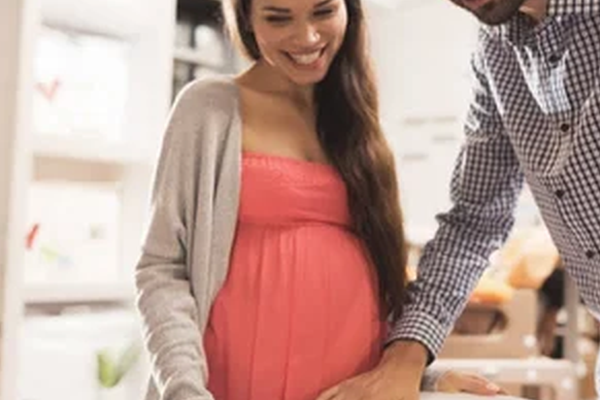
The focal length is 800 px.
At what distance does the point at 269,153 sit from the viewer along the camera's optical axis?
105cm

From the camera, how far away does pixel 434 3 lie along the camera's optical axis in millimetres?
3513

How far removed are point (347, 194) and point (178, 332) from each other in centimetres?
30

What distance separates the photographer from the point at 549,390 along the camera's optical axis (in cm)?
259

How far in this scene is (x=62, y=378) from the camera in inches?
90.3

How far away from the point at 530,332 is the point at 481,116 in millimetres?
1586

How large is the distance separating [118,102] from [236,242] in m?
1.58

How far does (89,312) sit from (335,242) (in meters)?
1.55

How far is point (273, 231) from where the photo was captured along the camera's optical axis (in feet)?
3.31

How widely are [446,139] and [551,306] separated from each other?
87 centimetres

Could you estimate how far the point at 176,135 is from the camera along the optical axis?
39.5 inches

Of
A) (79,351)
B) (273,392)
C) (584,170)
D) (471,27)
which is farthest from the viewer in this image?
(471,27)

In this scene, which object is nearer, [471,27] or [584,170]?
[584,170]

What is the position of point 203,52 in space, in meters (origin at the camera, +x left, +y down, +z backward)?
(0.39, -0.59, -3.21)

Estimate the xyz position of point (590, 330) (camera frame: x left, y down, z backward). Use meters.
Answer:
(-1.65, 0.74, -4.58)

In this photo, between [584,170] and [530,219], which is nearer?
[584,170]

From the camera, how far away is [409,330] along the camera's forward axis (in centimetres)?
98

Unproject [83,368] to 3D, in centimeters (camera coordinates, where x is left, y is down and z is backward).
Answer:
(63, 49, -233)

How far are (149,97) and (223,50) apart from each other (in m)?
0.88

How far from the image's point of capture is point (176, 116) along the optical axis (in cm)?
102

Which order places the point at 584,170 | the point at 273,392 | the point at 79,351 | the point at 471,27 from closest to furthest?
the point at 584,170
the point at 273,392
the point at 79,351
the point at 471,27

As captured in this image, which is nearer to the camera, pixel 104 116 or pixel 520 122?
pixel 520 122

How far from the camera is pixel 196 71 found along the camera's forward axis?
320cm
